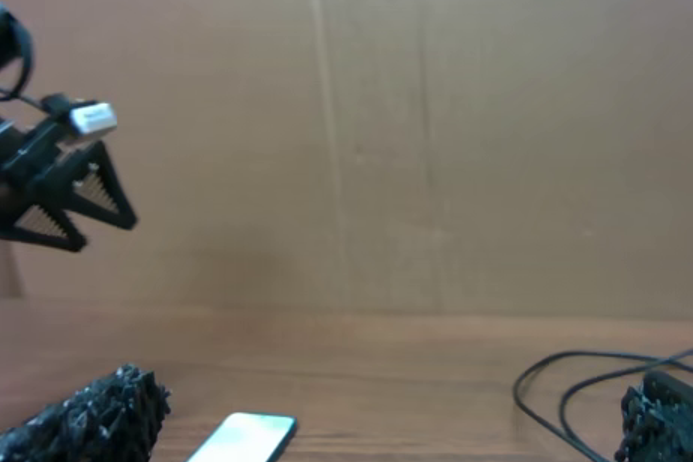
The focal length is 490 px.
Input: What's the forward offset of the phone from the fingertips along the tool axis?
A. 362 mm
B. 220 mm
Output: B. 220 mm
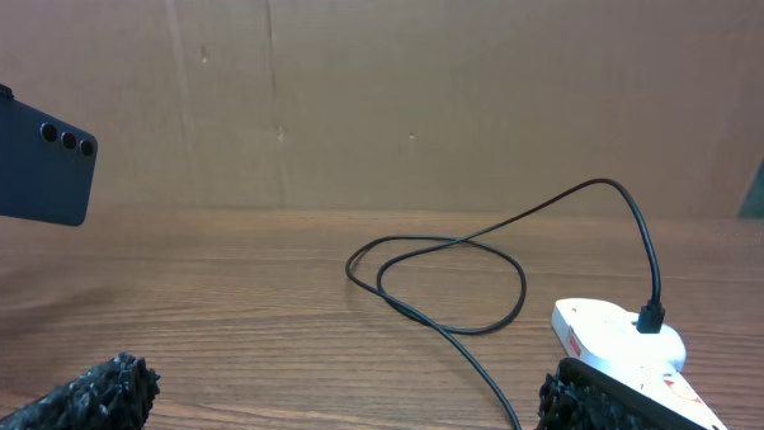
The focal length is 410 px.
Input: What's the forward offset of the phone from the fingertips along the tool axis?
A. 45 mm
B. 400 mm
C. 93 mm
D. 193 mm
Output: D. 193 mm
